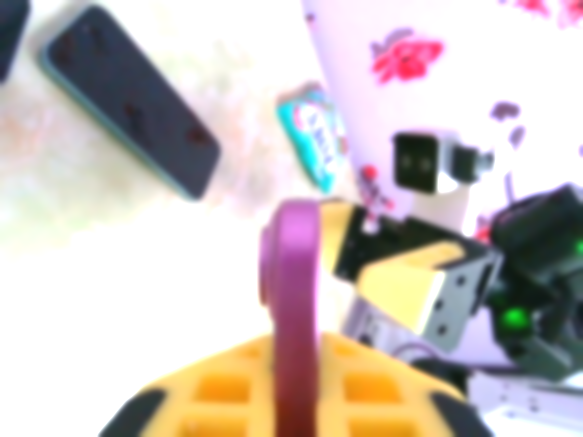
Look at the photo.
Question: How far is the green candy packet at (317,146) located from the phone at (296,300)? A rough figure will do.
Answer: Roughly 18 in.

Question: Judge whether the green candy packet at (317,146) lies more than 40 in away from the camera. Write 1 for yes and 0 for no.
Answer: 0

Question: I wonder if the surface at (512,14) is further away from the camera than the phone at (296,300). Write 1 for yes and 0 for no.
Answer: 1

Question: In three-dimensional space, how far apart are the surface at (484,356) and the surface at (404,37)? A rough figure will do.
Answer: Roughly 24 in.

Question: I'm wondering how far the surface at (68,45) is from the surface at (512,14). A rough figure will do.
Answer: Roughly 23 in.

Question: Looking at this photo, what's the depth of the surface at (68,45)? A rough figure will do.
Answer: Roughly 9 in.

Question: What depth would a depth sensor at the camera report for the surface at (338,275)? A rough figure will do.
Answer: Roughly 11 in.

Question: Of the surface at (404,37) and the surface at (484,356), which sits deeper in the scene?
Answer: The surface at (484,356).

